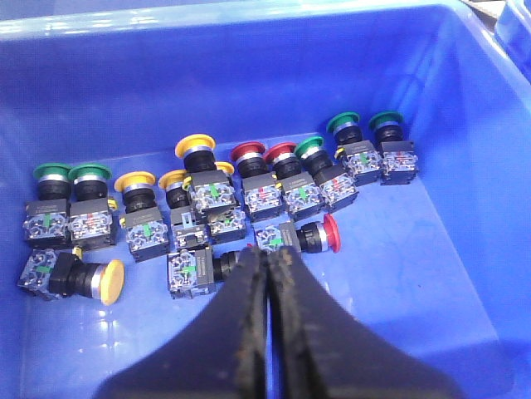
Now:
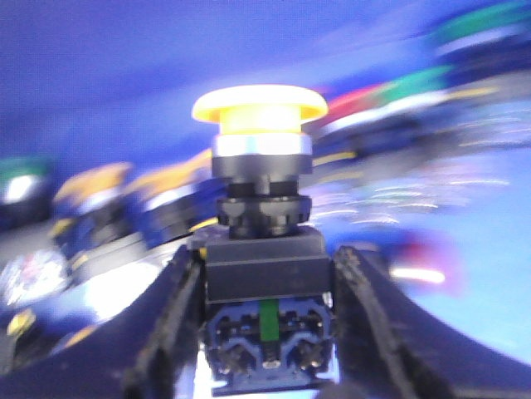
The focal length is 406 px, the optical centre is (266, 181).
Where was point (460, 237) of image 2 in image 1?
[379, 231]
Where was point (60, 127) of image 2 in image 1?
[135, 136]
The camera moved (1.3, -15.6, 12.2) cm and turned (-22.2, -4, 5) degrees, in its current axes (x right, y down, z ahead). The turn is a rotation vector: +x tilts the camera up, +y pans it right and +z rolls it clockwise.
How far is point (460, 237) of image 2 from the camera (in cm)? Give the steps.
Match in image 1: (379, 231)
Lens distortion: small
Without the rotation = (379, 231) rotated by (22.2, 4, -5) degrees = (412, 58)
Parallax in y = 58 − 237 = -179 px
Pixels from centre = 58 − 181 = -123 px
Depth = (focal length × move down − pixels from centre × move ahead) / parallax = (406 × (-15.6) − (-123) × 12.2) / (-179) = (-6333.6 − (-1500.6)) / (-179) = -4833 / (-179) = 27.0 cm
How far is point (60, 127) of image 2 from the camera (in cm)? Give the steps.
Match in image 1: (135, 136)
Lens distortion: small
Without the rotation = (135, 136) rotated by (22.2, 4, -5) degrees = (141, -24)
Parallax in y = -24 − 127 = -151 px
Pixels from centre = -24 − 181 = -205 px
Depth = (focal length × move down − pixels from centre × move ahead) / parallax = (406 × (-15.6) − (-205) × 12.2) / (-151) = (-6333.6 − (-2501)) / (-151) = -3832.6 / (-151) = 25.4 cm
